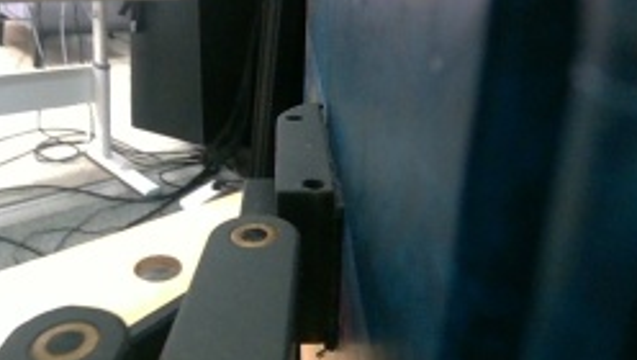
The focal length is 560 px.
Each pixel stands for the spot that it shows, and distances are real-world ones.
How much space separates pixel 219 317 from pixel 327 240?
0.035m

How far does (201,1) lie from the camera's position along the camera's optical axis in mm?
1704

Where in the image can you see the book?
[437, 171]

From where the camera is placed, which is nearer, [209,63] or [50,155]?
[209,63]

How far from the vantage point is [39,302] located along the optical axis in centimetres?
50.8

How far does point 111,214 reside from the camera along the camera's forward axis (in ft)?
5.951

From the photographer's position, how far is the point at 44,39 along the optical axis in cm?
249.9

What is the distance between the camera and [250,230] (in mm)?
84

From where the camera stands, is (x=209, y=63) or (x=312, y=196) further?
(x=209, y=63)

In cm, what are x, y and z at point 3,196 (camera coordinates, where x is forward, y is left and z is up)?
(182.5, 104.4, -5.5)

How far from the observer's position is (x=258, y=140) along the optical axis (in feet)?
5.934

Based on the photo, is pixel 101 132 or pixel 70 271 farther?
pixel 101 132

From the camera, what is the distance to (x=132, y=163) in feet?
7.089

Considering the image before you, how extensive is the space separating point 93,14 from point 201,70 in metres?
0.480

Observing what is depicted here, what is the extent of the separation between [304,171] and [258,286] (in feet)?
0.113

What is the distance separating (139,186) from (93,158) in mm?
312

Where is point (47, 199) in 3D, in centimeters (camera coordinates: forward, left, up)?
(183.9, 90.3, -6.3)

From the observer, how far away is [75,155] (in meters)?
2.168
